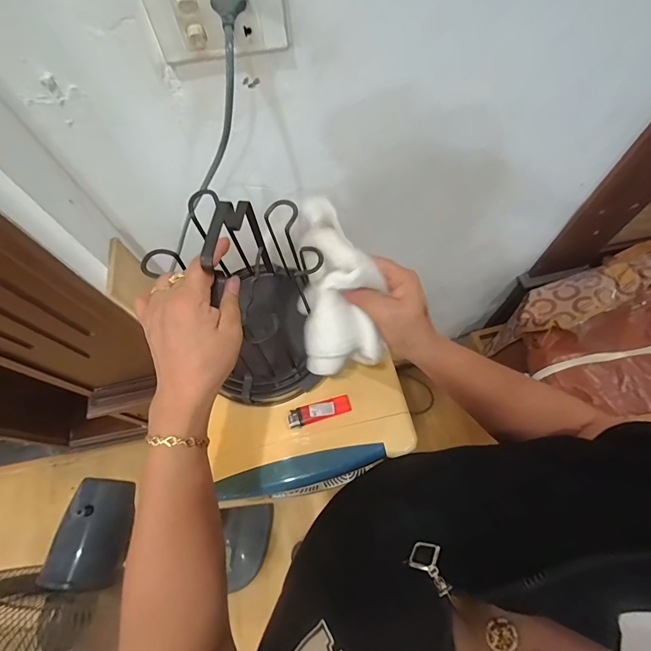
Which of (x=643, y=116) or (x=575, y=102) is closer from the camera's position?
(x=643, y=116)

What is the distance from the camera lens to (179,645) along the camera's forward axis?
237mm

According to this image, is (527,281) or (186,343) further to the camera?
(527,281)

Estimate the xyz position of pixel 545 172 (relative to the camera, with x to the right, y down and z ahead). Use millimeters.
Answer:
(433, -301, 697)

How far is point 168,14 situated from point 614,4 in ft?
1.991

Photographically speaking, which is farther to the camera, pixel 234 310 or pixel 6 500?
pixel 6 500

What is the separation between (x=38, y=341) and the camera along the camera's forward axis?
1.912ft

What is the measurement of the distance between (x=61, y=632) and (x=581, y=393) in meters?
0.976

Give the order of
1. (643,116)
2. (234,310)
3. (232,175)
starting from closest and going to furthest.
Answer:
(234,310)
(232,175)
(643,116)

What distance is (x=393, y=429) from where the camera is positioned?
43.3 cm

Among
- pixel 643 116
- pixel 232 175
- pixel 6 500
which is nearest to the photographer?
pixel 232 175

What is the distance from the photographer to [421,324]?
0.367m

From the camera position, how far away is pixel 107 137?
420mm

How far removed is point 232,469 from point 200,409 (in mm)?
164

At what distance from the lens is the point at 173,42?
33.0 centimetres

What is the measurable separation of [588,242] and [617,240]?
1.119m

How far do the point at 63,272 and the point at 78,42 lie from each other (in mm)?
263

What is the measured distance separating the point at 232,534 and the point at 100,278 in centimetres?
101.0

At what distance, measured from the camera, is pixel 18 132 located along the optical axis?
0.366m

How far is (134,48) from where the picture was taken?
338 mm

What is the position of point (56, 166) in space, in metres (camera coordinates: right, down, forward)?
(-0.315, -0.186, 0.416)

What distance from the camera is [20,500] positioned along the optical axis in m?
1.350

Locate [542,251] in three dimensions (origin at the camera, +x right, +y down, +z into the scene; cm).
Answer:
(50.5, -17.2, 82.6)
